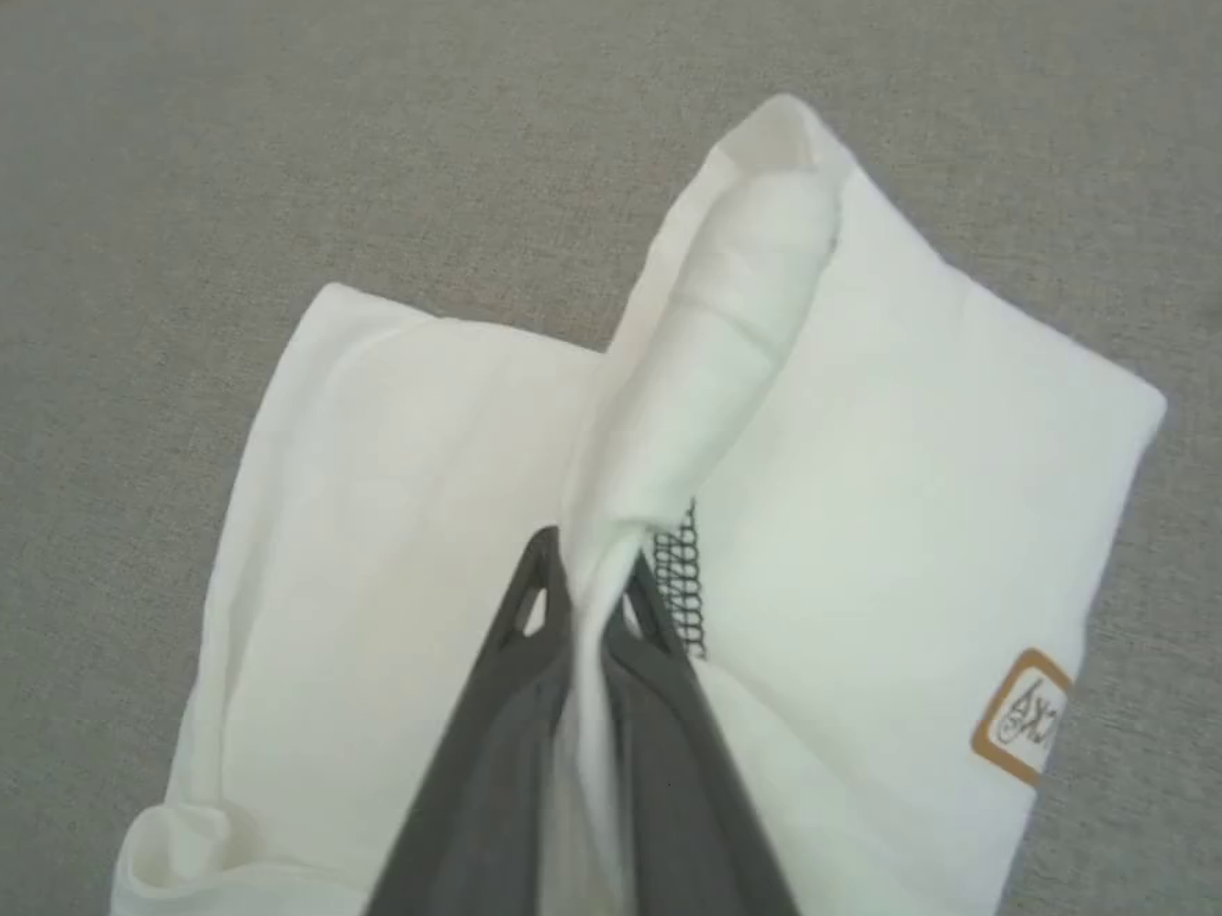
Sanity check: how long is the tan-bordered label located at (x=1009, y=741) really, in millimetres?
24mm
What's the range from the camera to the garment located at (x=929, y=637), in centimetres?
14.0cm
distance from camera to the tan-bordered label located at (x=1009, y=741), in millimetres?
138mm
